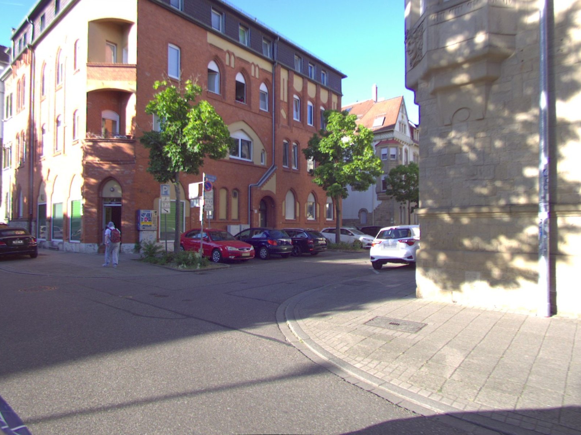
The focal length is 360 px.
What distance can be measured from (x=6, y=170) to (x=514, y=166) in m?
33.8

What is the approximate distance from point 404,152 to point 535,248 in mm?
41065

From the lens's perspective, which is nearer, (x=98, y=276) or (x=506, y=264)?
(x=506, y=264)

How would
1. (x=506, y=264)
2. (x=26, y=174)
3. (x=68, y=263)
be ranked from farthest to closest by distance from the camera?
(x=26, y=174)
(x=68, y=263)
(x=506, y=264)

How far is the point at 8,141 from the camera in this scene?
27.9 metres

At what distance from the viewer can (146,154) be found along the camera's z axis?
18577mm

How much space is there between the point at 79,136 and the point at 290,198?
47.4ft

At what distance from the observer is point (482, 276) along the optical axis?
254 inches

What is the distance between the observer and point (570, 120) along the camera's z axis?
5.79m

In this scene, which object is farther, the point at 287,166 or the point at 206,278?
the point at 287,166

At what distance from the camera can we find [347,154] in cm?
2500

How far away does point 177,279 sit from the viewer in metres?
11.4

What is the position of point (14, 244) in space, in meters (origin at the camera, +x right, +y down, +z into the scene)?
(-11.75, 1.14, 14.95)

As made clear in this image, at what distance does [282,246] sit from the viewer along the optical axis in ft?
57.0

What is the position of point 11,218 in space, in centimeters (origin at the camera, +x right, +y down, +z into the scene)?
(-2137, 11, 2690)

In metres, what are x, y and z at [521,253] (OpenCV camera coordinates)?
(3.82, 0.58, 6.18)

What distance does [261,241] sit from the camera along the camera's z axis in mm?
17406

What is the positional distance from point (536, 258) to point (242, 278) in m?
7.96

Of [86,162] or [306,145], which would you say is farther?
[306,145]

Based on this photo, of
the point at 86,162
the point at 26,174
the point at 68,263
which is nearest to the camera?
the point at 68,263

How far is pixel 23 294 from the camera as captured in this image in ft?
25.9

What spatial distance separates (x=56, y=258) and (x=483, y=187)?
17580 millimetres

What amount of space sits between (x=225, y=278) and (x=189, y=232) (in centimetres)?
624
